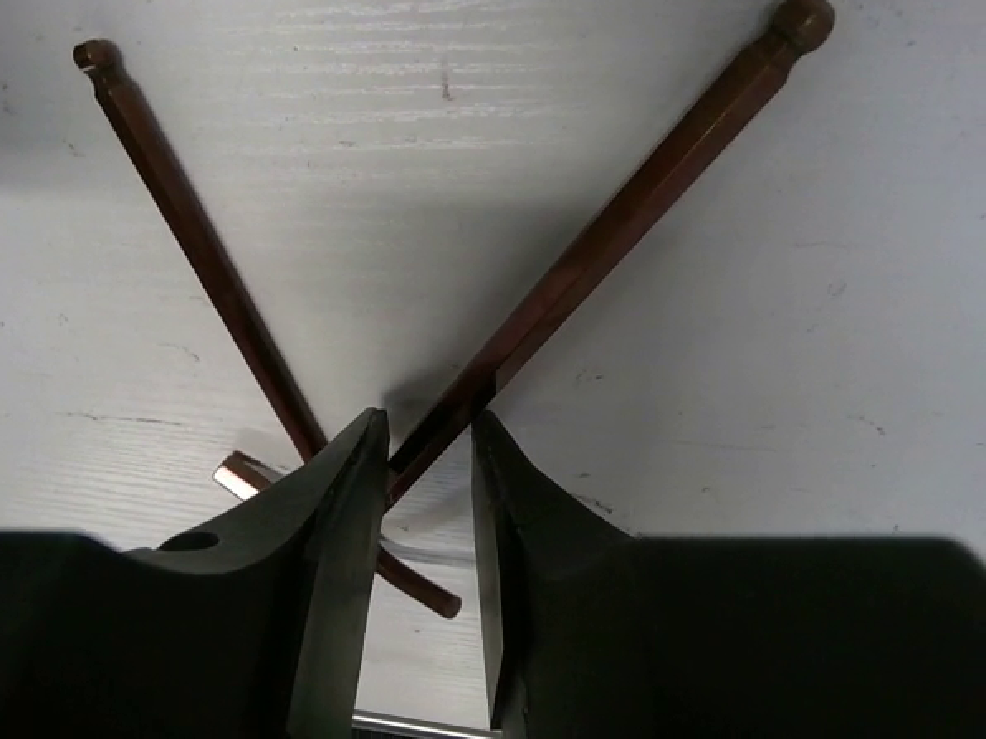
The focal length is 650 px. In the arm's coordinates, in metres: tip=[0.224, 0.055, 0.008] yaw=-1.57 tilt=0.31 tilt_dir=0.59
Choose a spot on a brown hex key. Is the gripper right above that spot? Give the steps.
Brown hex key: pixel (799, 23)
Spot straight below the gripper: (429, 424)
Error right in the picture ≈ 0.054 m
Error up in the picture ≈ 0.086 m
Picture right, in the arm's axes = (cos(yaw), sin(yaw)) = (cos(-1.57), sin(-1.57)) = (0.001, -1.000)
Picture up, in the arm's axes = (-sin(yaw), cos(yaw)) = (1.000, 0.001)
Move = error right × picture right + error up × picture up = 0.054 × (0.001, -1.000) + 0.086 × (1.000, 0.001) = (0.086, -0.054) m
Goal = tip + move = (0.224, 0.055) + (0.086, -0.054) = (0.310, 0.001) m
Length of the move = √(0.086² + (-0.054)²) = 0.102 m
Lined up (within 0.02 m)? 0.102 ≥ 0.02, so no
